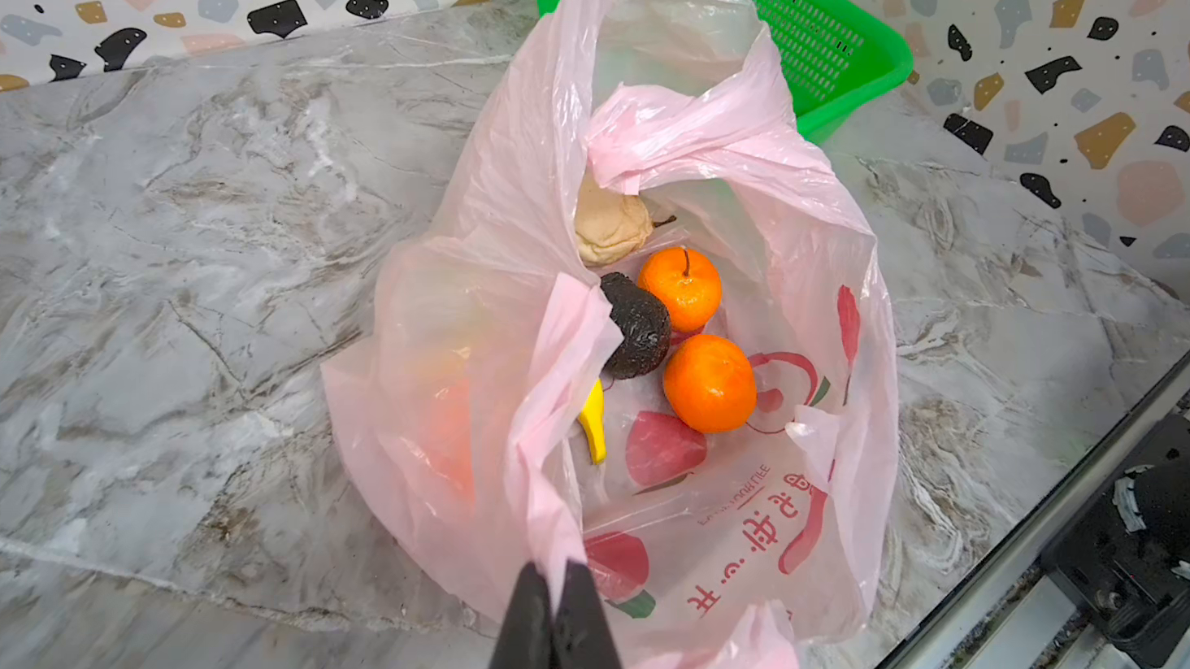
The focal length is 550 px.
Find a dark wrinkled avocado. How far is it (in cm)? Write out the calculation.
Pixel: (640, 315)
Edges: (635, 284), (638, 375)
Size in the image = √((638 − 635)² + (375 − 284)²) = 91 px
True size ≈ 5.9 cm
Depth = focal length × true size ÷ size in the image = 550 × 5.9 ÷ 91 = 35.7 cm
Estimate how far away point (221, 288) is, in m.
0.406
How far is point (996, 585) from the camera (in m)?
0.347
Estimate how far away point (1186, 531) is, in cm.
34.8
